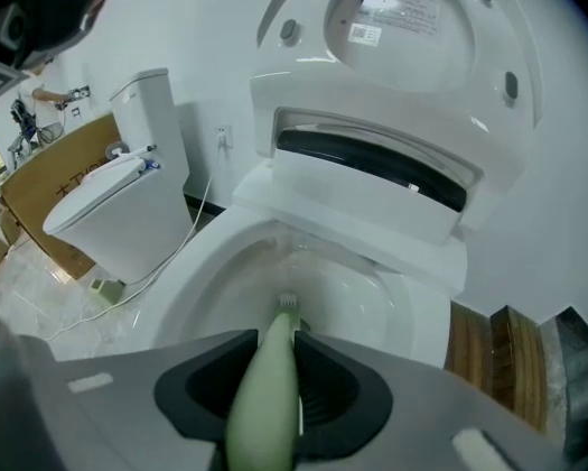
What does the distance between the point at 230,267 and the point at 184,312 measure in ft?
0.348

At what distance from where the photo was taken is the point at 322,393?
0.067m

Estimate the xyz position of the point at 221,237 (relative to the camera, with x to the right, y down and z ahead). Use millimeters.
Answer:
(-111, 2, 243)

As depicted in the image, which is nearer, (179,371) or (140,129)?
(179,371)

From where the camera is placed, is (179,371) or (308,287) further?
(308,287)

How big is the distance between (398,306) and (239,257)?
0.262 m

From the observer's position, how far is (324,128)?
234 mm

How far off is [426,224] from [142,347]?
37.8 centimetres

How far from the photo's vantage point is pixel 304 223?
25.8cm

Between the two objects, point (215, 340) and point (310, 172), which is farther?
point (310, 172)

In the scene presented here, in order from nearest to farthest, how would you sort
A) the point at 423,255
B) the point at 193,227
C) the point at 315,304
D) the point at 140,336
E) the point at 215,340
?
the point at 215,340 → the point at 140,336 → the point at 423,255 → the point at 315,304 → the point at 193,227

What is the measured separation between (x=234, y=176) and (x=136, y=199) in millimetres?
372

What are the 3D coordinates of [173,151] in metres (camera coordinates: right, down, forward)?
(-0.421, -0.307, 0.485)

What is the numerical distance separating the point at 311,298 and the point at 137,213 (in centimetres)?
62.4

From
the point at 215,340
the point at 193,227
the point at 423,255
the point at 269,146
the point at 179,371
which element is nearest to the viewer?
the point at 179,371

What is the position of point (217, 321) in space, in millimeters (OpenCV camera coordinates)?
(-128, 146, 248)

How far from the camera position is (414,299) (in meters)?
0.194

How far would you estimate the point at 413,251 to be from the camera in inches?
8.39

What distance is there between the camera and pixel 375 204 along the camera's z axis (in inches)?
8.79

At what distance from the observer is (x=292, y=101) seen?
0.682 feet

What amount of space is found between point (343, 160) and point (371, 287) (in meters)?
0.225

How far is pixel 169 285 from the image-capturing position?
173mm

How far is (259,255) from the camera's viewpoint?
0.328 metres
